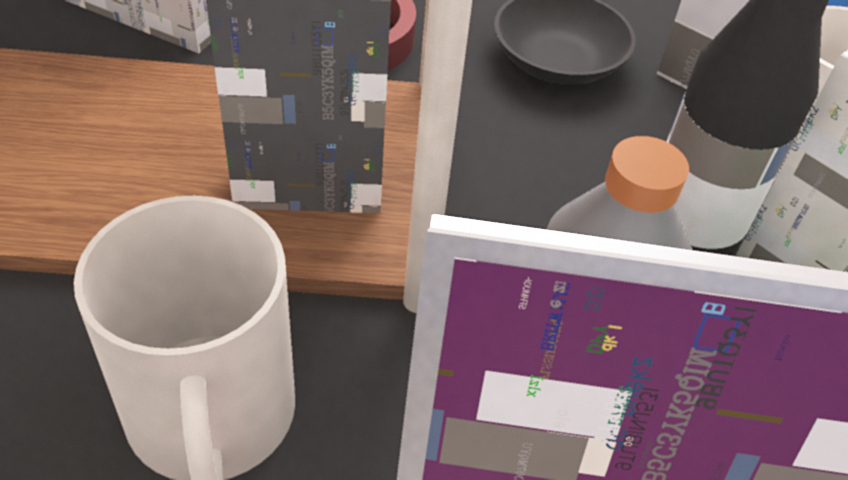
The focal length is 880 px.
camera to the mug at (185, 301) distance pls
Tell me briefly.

The camera is 0.448 metres from the mug at (185, 301).

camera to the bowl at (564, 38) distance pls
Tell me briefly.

The camera is 0.677 metres from the bowl at (564, 38).

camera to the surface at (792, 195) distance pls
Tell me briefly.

The camera is 0.478 metres from the surface at (792, 195).

